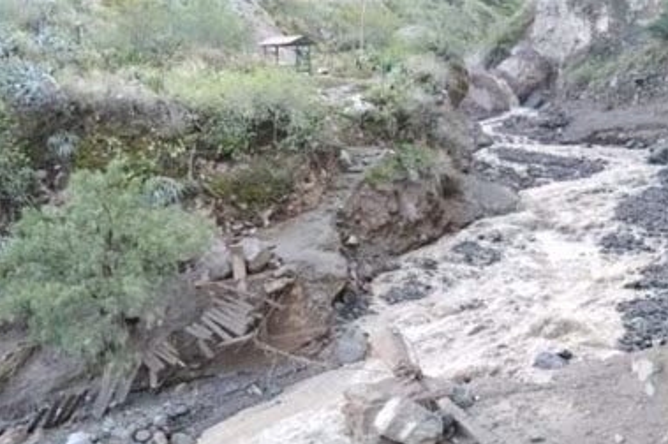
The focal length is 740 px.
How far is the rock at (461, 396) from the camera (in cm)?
741.0
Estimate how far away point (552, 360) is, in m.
8.191
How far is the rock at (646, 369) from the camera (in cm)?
732.6
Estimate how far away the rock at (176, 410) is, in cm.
830.5
